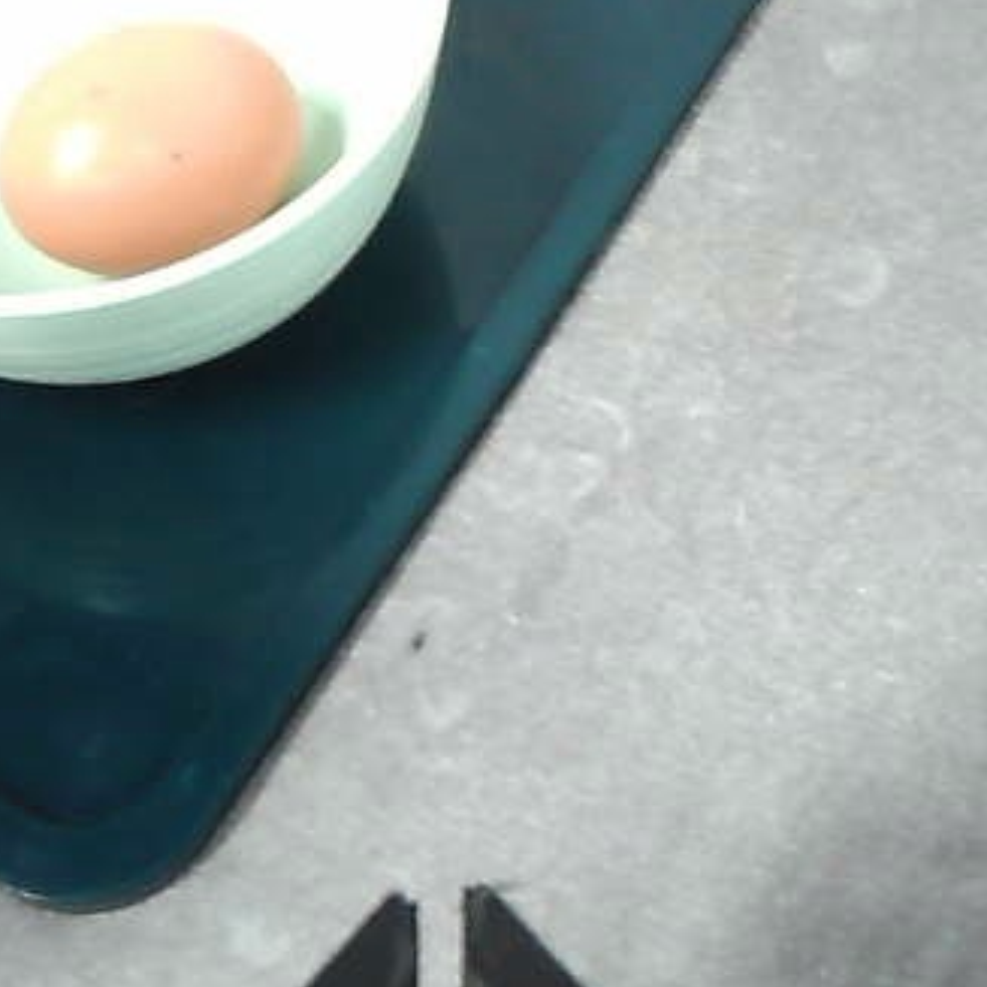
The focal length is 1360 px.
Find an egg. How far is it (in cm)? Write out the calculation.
Position in the image: (152, 143)
Opposite edges: (5, 201), (290, 87)
Span in pixels = √((290 − 5)² + (201 − 87)²) = 307 px
Actual span ≈ 5.6 cm
Distance = focal length × actual span ÷ span in pixels = 1360 × 5.6 ÷ 307 = 24.8 cm
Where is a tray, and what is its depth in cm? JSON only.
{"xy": [37, 614], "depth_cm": 25.0}
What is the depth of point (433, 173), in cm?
28.5
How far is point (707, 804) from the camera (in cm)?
23.5
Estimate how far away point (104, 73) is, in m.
0.252
